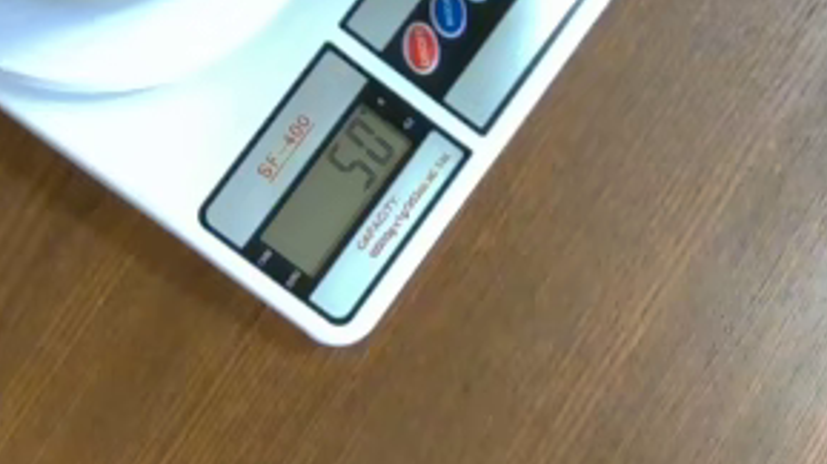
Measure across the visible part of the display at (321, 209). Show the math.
True size: about 5.2 cm
Edges: (284, 259), (387, 125)
Size in the image = sqrt((387 - 284)^2 + (259 - 125)^2) = 169 px
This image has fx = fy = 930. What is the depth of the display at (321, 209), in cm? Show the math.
Depth = focal length * true size / size in the image = 930 * 5.2 / 169 = 28.6 cm
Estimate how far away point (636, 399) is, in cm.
29.2
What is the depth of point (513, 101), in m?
0.288
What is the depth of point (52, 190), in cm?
30.1
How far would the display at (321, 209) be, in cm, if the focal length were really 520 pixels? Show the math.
Depth = focal length * true size / size in the image = 520 * 5.2 / 169 = 16.0 cm
